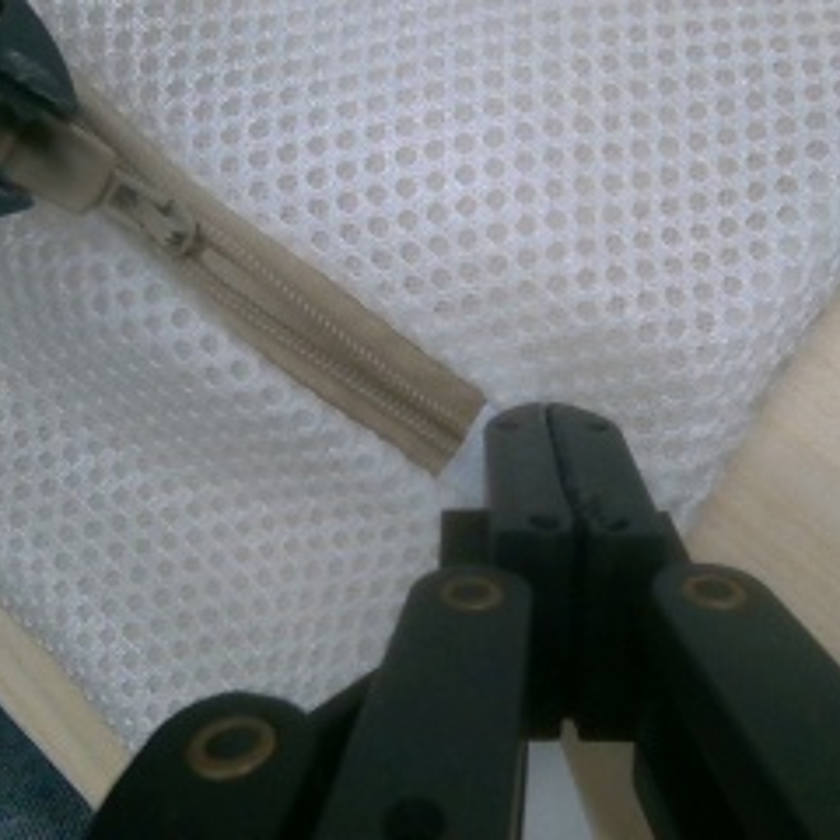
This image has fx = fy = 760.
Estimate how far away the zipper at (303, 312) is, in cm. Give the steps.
True size ≈ 6.4 cm
Edge pixels: (29, 119), (467, 427)
Apparent size = √((467 - 29)² + (427 - 119)²) = 535 px
Depth = focal length · true size / apparent size = 760 · 6.4 / 535 = 9.1 cm
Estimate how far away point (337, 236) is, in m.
0.11
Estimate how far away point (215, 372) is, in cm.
10.8
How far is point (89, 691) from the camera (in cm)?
11.3
